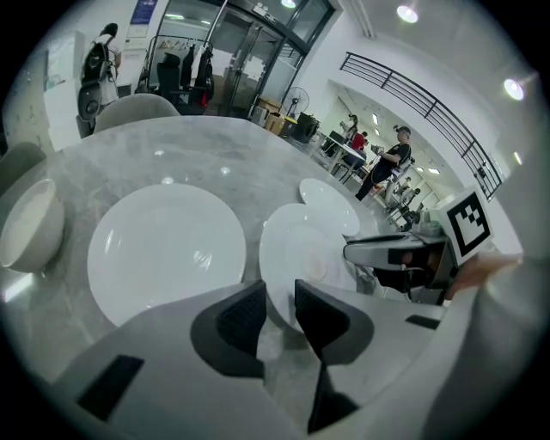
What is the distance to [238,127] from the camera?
0.360 meters

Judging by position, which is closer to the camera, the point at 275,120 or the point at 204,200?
the point at 204,200

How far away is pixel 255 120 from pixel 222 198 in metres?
3.362

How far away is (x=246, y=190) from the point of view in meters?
0.190

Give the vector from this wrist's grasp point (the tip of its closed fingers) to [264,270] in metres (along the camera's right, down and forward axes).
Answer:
(-0.021, -0.006, 0.001)

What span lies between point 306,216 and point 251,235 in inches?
3.19

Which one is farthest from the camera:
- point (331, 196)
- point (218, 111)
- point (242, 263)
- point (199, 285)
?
point (218, 111)

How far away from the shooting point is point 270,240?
5.27 inches

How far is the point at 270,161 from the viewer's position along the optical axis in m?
0.283

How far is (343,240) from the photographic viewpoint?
0.187 m

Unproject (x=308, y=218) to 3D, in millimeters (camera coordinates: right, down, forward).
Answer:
(44, 1, 181)

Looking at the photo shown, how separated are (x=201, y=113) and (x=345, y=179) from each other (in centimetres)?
289.9

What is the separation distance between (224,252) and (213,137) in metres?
0.286

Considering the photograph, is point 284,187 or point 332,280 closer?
point 332,280

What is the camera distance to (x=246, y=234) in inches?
5.68

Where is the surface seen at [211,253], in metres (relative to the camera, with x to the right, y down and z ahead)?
(-0.060, 0.033, 0.108)

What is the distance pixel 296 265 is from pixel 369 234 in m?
0.243

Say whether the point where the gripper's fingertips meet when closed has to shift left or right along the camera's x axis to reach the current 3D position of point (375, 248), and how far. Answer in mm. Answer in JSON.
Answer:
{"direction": "right", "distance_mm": 109}

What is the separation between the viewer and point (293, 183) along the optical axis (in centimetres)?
26.2

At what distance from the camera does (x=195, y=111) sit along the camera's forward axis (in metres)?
1.216

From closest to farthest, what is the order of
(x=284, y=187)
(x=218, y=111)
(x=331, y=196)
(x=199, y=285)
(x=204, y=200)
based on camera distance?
(x=199, y=285)
(x=204, y=200)
(x=284, y=187)
(x=331, y=196)
(x=218, y=111)

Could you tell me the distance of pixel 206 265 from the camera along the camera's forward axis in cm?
9.9

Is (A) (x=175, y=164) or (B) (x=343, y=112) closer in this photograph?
(A) (x=175, y=164)

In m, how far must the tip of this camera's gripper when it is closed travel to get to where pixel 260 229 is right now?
0.069

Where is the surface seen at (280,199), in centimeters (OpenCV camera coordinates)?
(0.4, -2.9, 21.0)

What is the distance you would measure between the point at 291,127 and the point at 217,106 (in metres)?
1.921

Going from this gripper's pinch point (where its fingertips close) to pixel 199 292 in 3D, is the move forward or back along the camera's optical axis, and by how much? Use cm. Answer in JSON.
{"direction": "back", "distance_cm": 2.7}
